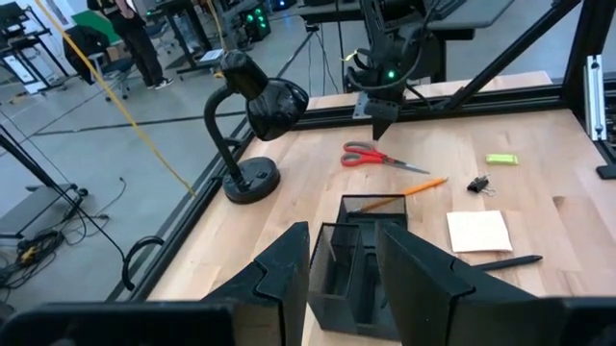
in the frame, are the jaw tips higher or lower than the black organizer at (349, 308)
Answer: The jaw tips are higher in the frame.
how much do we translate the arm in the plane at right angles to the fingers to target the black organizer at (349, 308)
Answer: You'd go 3.5 cm right and 21.0 cm down.
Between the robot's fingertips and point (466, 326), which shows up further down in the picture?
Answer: In the picture, point (466, 326) appears further down.
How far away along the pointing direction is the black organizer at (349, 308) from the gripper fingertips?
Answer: Close to 18.9 cm.
